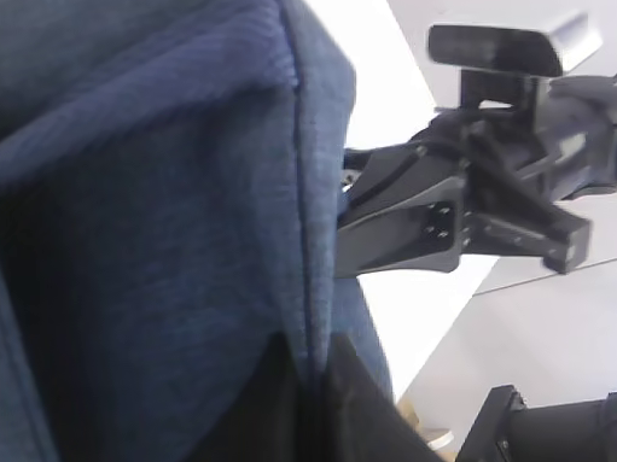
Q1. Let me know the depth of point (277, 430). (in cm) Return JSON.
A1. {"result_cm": 8.2}

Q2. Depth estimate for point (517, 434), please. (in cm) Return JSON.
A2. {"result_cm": 50.3}

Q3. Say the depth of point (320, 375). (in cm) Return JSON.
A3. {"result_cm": 9.9}

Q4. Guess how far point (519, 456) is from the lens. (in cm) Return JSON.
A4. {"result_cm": 50.0}

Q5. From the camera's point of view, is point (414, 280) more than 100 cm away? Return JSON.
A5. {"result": false}

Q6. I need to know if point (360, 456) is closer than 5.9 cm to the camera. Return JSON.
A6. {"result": false}

